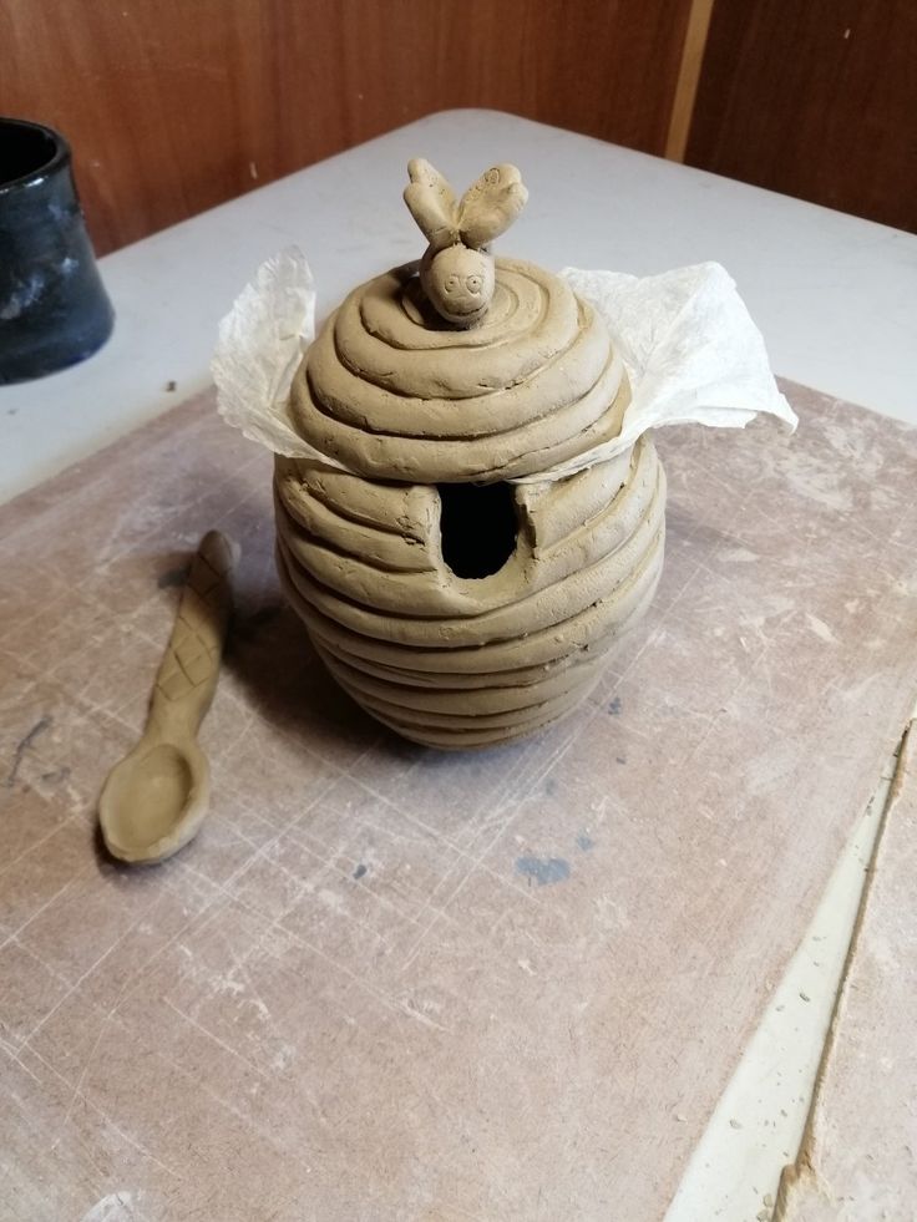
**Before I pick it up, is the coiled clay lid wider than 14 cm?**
no

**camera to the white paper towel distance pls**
48.4 cm

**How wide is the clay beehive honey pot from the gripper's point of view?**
12.9 cm

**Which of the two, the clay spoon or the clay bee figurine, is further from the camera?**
the clay spoon

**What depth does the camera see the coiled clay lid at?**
39.8 cm

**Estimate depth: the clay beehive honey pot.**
39.7 cm

